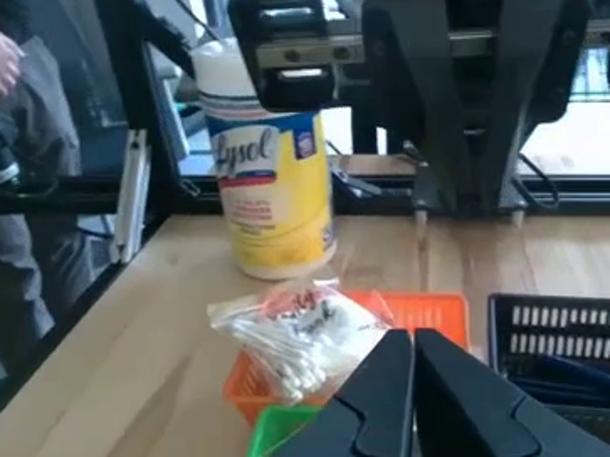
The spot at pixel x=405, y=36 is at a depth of 19.0 cm.
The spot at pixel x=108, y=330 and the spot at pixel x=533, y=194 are 46.8 cm apart.
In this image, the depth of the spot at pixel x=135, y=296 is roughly 54.4 cm.
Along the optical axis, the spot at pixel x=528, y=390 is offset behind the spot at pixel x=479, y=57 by 15.8 cm.
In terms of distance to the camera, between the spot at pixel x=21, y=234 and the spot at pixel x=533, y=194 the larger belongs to the spot at pixel x=21, y=234.
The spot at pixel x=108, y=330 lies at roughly 50.3 cm from the camera.
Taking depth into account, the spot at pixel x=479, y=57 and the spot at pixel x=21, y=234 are 123.3 cm apart.
